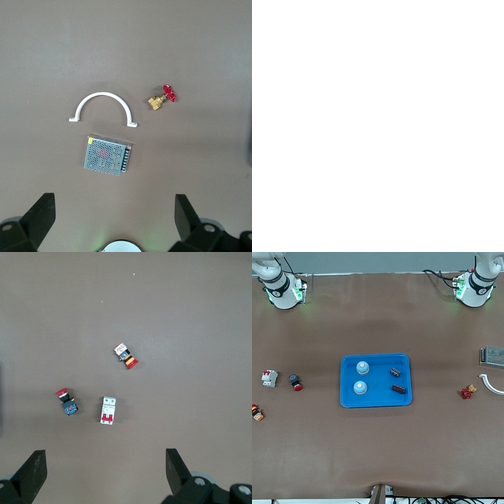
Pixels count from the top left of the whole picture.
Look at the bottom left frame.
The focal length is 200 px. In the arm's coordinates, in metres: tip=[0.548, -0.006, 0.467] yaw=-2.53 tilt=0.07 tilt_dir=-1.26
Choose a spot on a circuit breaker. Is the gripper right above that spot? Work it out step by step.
Circuit breaker: pixel (109, 409)
Where the gripper would land: (111, 390)
Offset right in the image ≈ -0.007 m
Offset up in the image ≈ -0.046 m
Image right, in the arm's axes = (cos(yaw), sin(yaw)) = (cos(-2.53), sin(-2.53)) = (-0.819, -0.574)
Image up, in the arm's axes = (-sin(yaw), cos(yaw)) = (0.574, -0.819)
Move = offset right × image right + offset up × image up = -0.007 × (-0.819, -0.574) + (-0.046) × (0.574, -0.819) = (-0.021, 0.042) m
Goal = tip + move = (0.548, -0.006) + (-0.021, 0.042) = (0.527, 0.036) m
Length of the move = √((-0.021)² + 0.042²) = 0.047 m
Lined up (within 0.02 m)? 0.047 ≥ 0.02, so no
